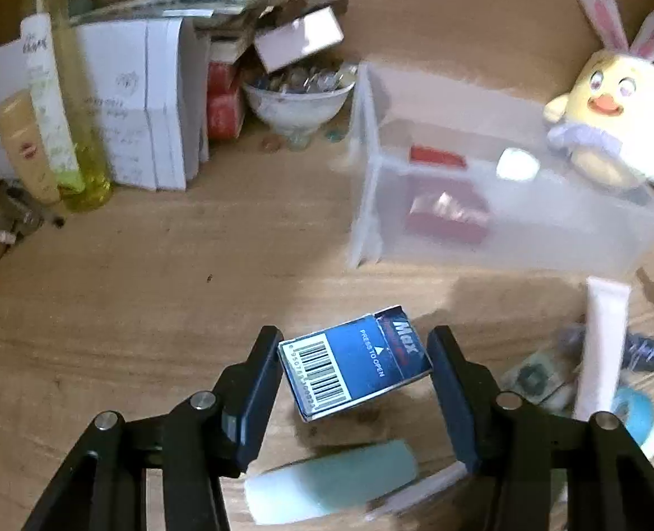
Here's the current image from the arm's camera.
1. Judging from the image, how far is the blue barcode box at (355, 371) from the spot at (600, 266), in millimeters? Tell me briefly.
~241 mm
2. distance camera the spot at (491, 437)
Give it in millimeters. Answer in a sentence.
The spot at (491, 437) sits about 65 mm away.
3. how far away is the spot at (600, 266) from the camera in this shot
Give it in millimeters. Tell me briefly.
216 mm.
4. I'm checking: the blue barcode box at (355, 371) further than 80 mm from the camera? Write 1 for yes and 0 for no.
1
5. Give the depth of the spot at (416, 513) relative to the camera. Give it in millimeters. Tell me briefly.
Looks like 120 mm.
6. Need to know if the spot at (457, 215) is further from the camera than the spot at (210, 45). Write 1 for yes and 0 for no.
0
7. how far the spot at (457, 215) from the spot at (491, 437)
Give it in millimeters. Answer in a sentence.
My estimate is 140 mm.
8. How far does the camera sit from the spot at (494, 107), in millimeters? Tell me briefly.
Estimated at 271 mm.
